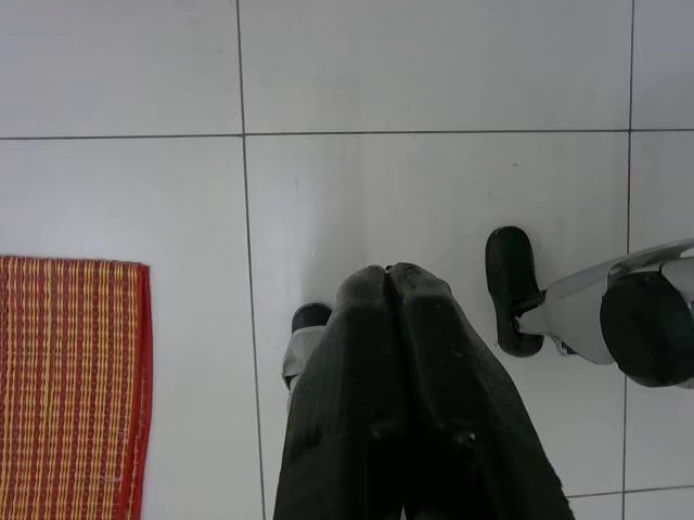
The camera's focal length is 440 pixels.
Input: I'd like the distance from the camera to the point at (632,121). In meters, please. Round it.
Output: Around 0.65 m.
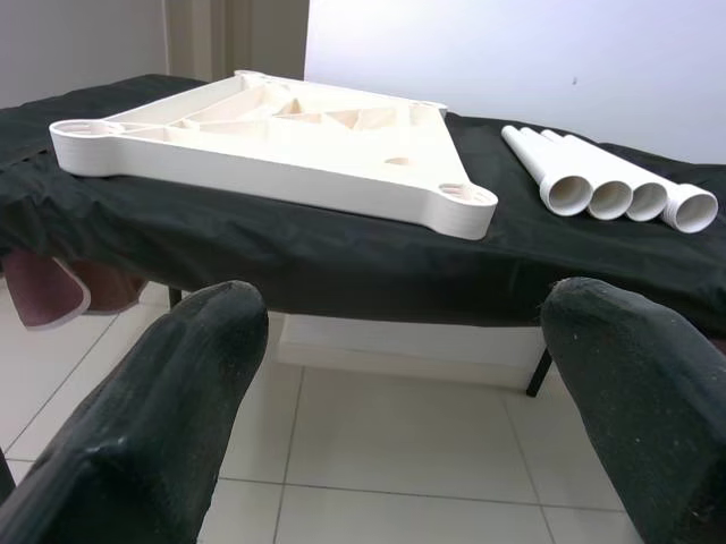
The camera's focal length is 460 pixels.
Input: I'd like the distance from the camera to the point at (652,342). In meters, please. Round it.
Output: Around 0.07 m.
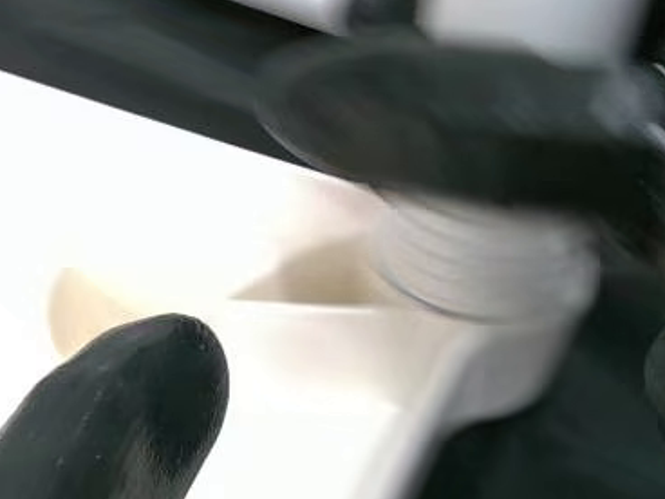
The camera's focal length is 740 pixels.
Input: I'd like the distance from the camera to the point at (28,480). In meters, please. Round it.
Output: Around 0.06 m.
